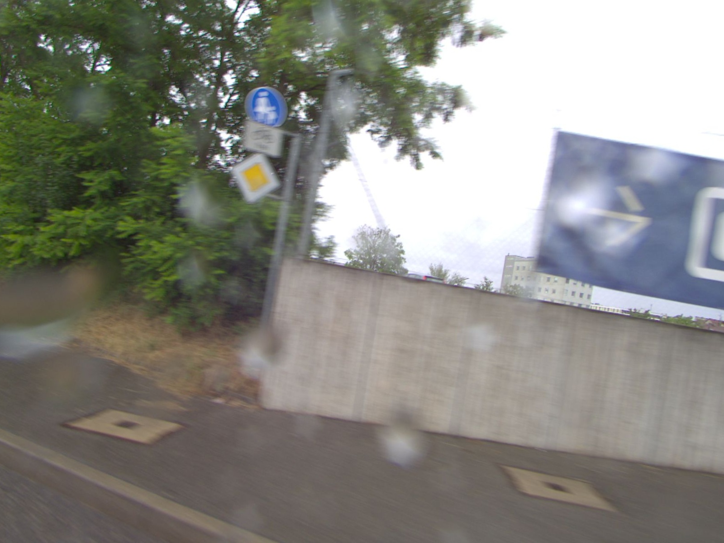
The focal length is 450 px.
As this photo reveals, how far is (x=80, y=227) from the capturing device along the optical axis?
695 centimetres

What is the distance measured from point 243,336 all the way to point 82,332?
316 cm

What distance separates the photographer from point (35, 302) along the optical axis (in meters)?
8.06

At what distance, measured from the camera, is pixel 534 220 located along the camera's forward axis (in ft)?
15.5

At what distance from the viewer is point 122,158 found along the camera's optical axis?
8.24 meters

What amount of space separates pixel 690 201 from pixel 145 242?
666 centimetres

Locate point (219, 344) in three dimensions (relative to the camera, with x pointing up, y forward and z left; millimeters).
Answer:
(-974, 6080, 1979)

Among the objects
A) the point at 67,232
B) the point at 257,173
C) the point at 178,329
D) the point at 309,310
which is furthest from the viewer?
the point at 67,232

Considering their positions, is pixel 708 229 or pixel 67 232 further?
pixel 67 232

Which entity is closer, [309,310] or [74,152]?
[309,310]

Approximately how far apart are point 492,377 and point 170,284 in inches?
182

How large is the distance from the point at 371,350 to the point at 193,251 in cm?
305

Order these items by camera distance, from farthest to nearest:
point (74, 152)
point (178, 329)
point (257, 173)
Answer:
point (74, 152) → point (178, 329) → point (257, 173)

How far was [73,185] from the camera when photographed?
7829mm

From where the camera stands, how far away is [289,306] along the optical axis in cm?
450

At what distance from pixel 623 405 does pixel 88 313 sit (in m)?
7.76

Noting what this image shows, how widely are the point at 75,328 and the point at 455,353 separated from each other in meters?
5.86

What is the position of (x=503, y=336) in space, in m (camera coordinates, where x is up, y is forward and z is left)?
(-0.64, 4.58, -1.43)

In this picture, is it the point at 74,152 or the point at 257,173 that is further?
the point at 74,152

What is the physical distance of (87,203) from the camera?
8.29 metres

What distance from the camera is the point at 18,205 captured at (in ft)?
27.1

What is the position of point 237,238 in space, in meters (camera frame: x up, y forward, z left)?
(0.43, 6.06, 1.71)

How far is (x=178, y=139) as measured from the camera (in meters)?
5.59
